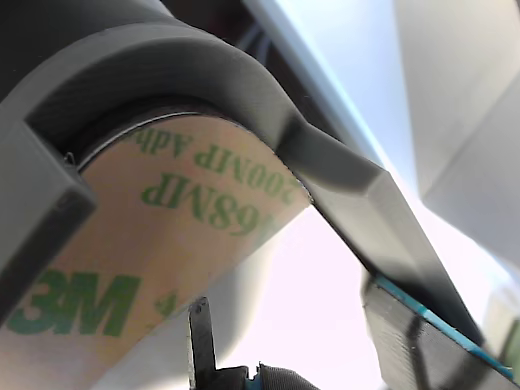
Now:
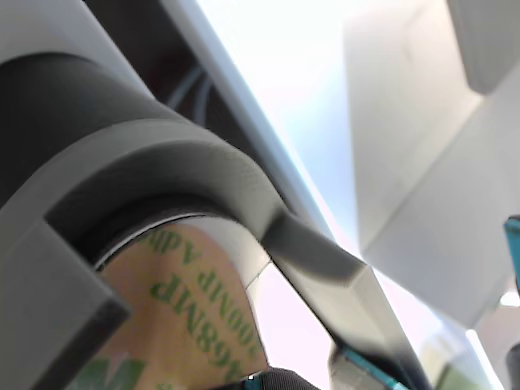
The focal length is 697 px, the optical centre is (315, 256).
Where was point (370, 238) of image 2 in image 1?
[429, 184]
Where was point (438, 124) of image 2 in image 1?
[495, 67]
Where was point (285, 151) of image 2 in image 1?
[334, 89]
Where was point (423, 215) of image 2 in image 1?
[483, 159]
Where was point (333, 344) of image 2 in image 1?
[365, 271]
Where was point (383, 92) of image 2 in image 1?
[435, 31]
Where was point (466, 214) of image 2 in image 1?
out of view
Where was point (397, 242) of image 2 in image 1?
[457, 187]
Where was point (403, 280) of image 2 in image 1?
[463, 226]
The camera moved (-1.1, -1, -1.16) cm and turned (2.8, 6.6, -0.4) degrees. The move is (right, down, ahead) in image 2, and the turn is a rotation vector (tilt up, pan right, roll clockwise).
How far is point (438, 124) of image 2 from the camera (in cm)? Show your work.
Match in image 1: (495, 67)
Lens distortion: too large to triangulate
Estimated depth ≈ 35.5 cm
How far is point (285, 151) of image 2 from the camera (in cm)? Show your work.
Match in image 1: (334, 89)
Lens distortion: too large to triangulate
Estimated depth ≈ 28.3 cm
